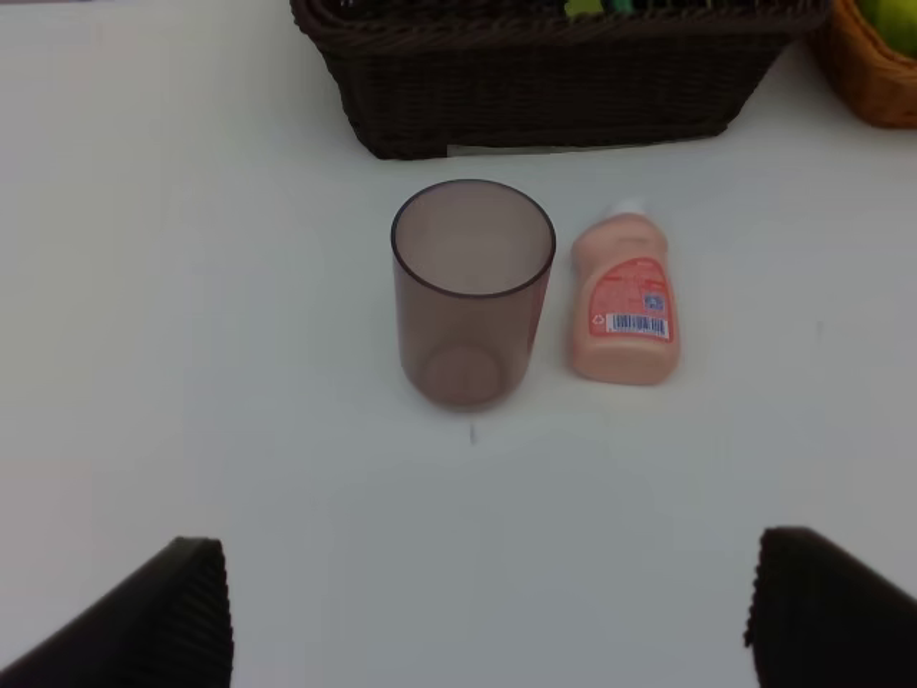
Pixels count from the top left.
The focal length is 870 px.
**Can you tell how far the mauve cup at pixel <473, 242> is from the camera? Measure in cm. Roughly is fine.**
38 cm

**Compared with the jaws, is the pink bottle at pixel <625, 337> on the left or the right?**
Right

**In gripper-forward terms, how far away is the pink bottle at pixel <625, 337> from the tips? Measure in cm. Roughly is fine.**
28 cm

